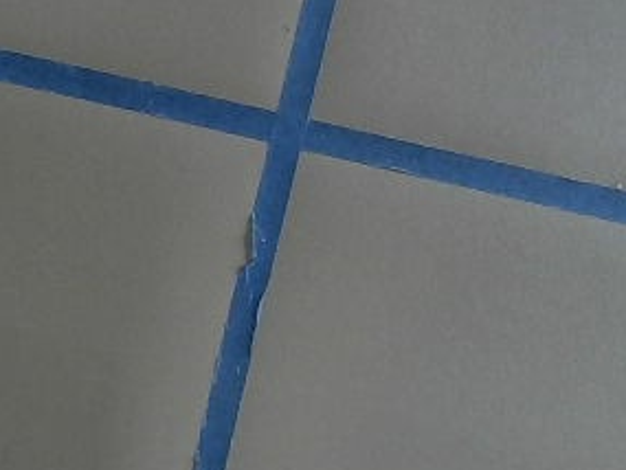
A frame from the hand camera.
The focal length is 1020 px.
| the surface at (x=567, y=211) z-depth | 12.9 inches |
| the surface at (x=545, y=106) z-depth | 12.7 inches |
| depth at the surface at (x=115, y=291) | 12.6 inches |
